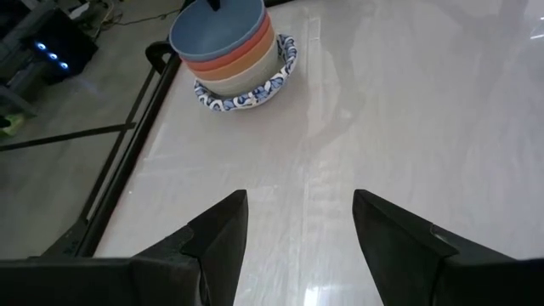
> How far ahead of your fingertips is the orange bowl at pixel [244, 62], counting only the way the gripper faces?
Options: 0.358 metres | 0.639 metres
0.358 metres
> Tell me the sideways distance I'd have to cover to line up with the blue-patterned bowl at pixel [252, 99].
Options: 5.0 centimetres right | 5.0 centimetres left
5.0 centimetres left
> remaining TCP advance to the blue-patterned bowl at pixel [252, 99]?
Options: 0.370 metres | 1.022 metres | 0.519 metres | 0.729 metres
0.370 metres
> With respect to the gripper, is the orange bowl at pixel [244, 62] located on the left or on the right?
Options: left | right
left
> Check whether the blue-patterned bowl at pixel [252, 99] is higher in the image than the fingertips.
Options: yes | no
yes
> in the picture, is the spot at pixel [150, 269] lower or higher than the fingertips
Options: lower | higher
lower
